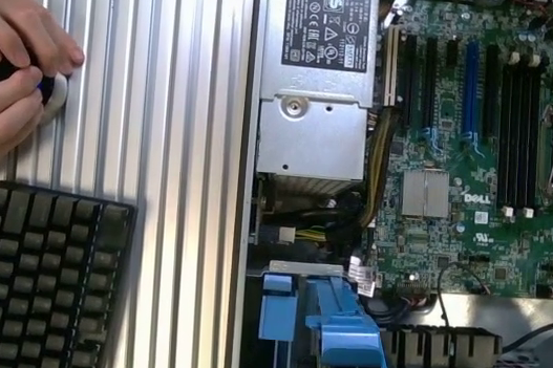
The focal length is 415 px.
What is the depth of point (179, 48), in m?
0.400
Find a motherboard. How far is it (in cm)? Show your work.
Position in the image: (502, 143)
Edge pixels: (507, 296), (517, 2)
Size in pixels = √((517 - 507)² + (296 - 2)²) = 294 px
True size ≈ 28.9 cm
Depth = focal length · true size / size in pixels = 415 · 28.9 / 294 = 40.8 cm
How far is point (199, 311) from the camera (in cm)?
39.4
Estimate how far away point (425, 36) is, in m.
0.395
